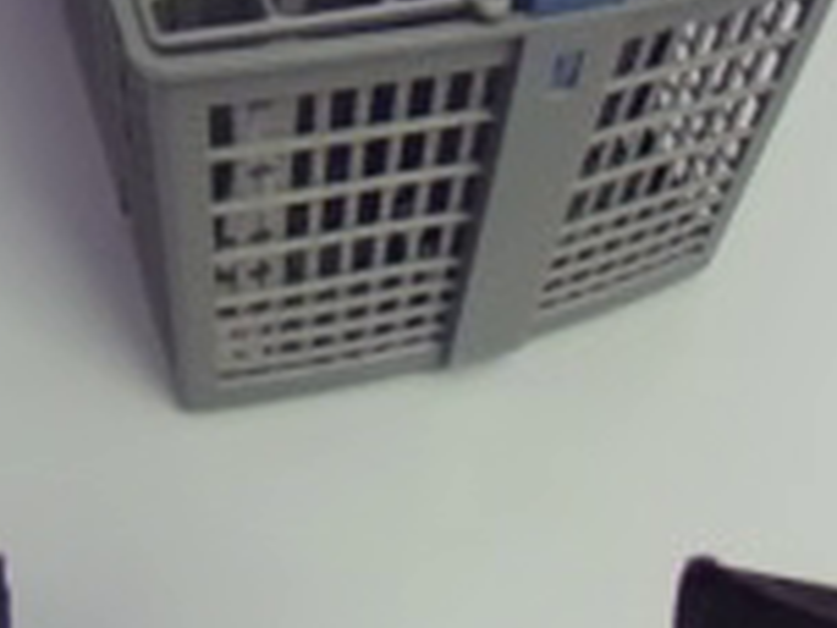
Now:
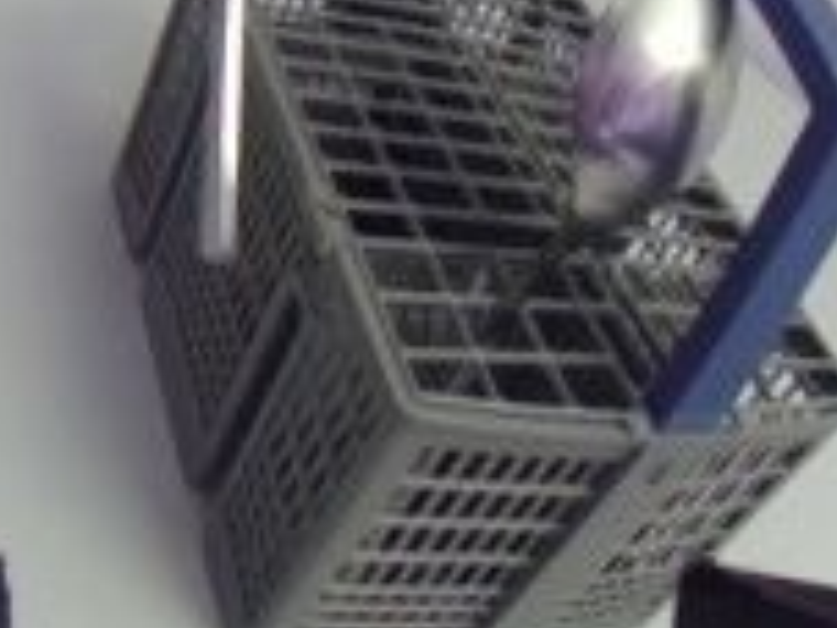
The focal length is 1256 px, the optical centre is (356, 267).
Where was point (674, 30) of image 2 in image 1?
out of view
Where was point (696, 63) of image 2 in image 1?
out of view
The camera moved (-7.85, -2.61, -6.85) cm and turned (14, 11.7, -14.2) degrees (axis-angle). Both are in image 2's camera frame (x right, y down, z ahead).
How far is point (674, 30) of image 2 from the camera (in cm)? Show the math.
In image 1: out of view, so can't triangulate
Depth by eye ≈ 25.7 cm
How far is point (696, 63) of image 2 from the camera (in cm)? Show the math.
In image 1: out of view, so can't triangulate
Depth by eye ≈ 25.8 cm
